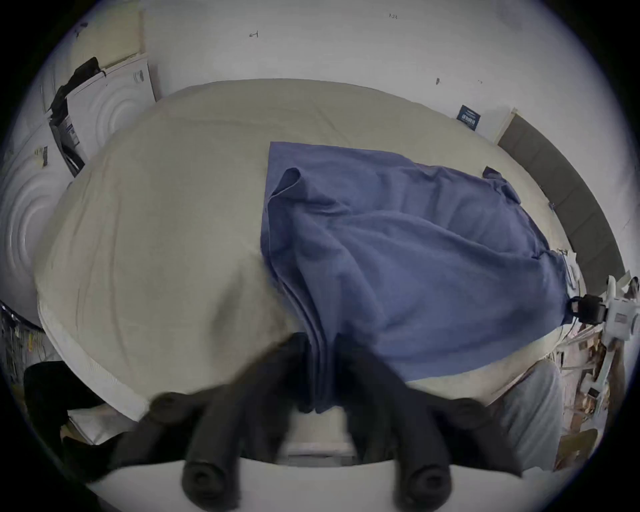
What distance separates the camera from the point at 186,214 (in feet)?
0.566

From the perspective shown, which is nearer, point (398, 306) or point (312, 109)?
point (398, 306)

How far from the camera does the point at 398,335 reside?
146 mm

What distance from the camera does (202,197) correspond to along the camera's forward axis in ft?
0.610

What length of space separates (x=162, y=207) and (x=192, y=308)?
14.0 centimetres

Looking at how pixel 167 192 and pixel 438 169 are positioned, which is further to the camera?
pixel 438 169

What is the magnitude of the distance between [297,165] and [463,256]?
23.5 centimetres

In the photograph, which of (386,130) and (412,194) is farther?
(386,130)

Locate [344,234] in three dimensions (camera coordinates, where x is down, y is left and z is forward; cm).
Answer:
(-2.1, -2.3, 17.5)

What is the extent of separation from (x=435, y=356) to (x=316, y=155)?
0.278 meters

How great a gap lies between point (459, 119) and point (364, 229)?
129.3cm

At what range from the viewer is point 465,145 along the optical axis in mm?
428

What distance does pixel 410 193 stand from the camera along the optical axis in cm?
22.1

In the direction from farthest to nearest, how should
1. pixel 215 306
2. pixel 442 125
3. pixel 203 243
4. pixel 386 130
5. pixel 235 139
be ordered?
pixel 442 125, pixel 386 130, pixel 235 139, pixel 203 243, pixel 215 306

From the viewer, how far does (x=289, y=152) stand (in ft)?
0.779

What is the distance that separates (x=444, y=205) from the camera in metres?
0.220

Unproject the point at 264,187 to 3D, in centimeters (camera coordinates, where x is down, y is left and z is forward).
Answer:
(-7.9, 6.4, 20.0)

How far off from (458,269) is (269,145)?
0.987ft

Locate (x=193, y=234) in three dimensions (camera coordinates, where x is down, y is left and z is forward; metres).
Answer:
(-0.023, 0.128, 0.163)

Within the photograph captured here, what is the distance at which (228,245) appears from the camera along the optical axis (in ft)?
0.535

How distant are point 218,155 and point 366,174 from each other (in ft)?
0.700

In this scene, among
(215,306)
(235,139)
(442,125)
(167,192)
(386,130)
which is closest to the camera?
(215,306)

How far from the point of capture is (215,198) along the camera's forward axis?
187 mm
